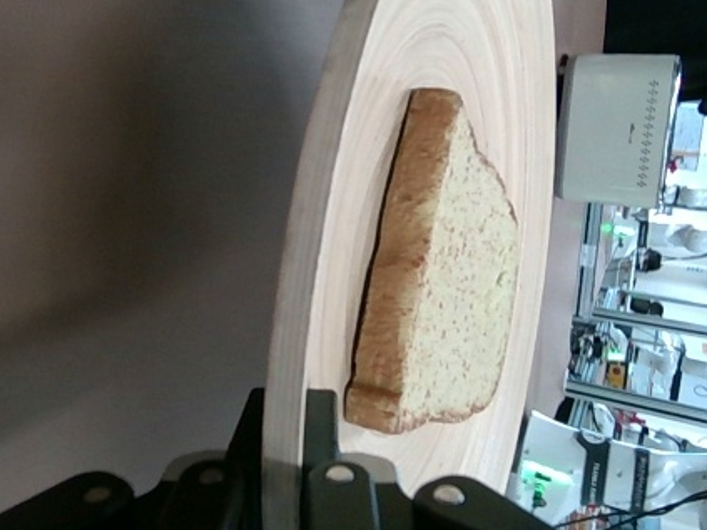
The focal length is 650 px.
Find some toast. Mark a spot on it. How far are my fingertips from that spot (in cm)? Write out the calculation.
Where the fingertips would meet: pixel (290, 452), depth: about 16.4 cm
Toast: pixel (443, 268), depth: about 22.2 cm
Ahead = object depth - fingertip depth = 22.2 - 16.4 = 5.8 cm
Right of the fingertips: about 4.9 cm
Down from the fingertips: about -4.2 cm
Total distance = sqrt(ahead^2 + right^2 + down^2) = sqrt(5.8^2 + 4.9^2 + (-4.2)^2) = 8.7 cm
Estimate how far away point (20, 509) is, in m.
0.11
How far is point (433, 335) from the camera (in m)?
0.22
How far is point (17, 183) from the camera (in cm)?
17.7
